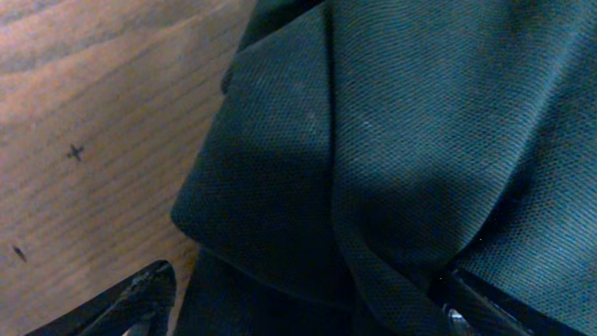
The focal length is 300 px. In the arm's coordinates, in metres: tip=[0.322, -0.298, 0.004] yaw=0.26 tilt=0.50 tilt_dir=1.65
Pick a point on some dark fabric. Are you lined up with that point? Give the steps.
Dark fabric: at (396, 163)
Going straight down, the gripper lands at: (298, 275)
Error right in the picture ~ 0.022 m
Error up in the picture ~ 0.035 m
Picture right, in the arm's axes = (cos(yaw), sin(yaw)) = (cos(0.26), sin(0.26)) = (0.966, 0.257)
Picture up, in the arm's axes = (-sin(yaw), cos(yaw)) = (-0.257, 0.966)
Move = error right * picture right + error up * picture up = 0.022 * (0.966, 0.257) + 0.035 * (-0.257, 0.966) = (0.012, 0.039) m
New position = tip + move = (0.322, -0.298) + (0.012, 0.039) = (0.334, -0.259) m
Distance to move = sqrt(0.012**2 + 0.039**2) = 0.041 m
Lined up (within 0.02 m)? 0.041 >= 0.02, so no
